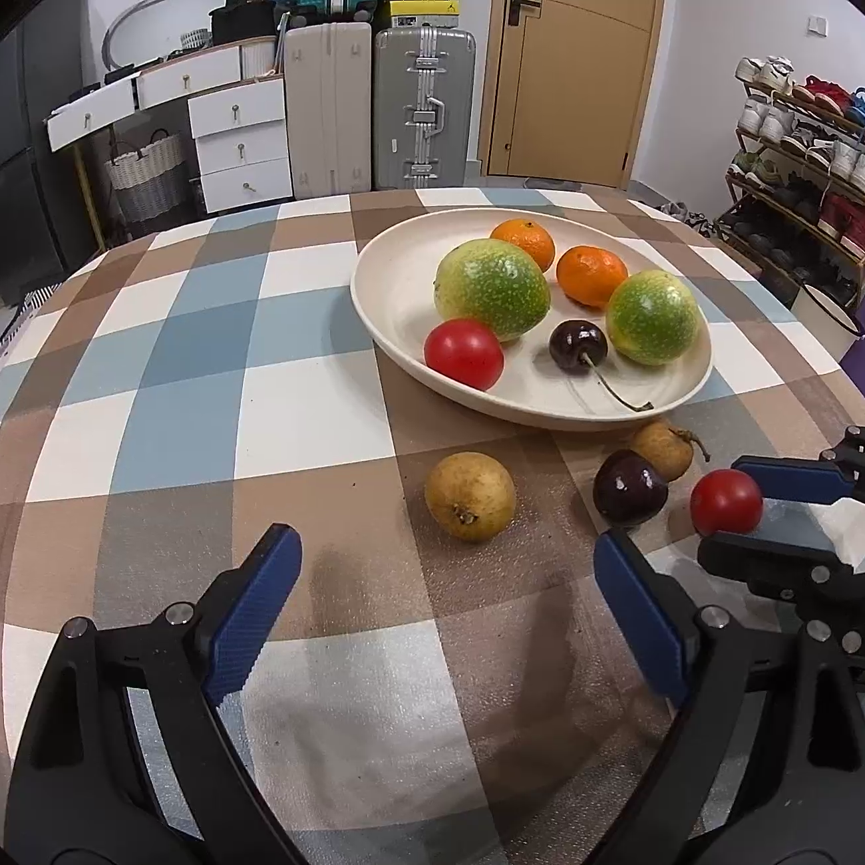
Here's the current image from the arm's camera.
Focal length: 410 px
If the robot picked up the plate seen at (391, 287), which horizontal direction would it need to carry it to reach the dark cherry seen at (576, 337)?
a: right
b: left
Answer: a
Would the gripper, opening to 4.9 cm, be too small for the small brown fruit seen at (469, 491)?
a: Yes
b: No
Answer: b
Which way in the image, up or down, should the robot move the plate seen at (391, 287) to put it at the small brown fruit seen at (469, 491)?
a: down
b: up
Answer: a
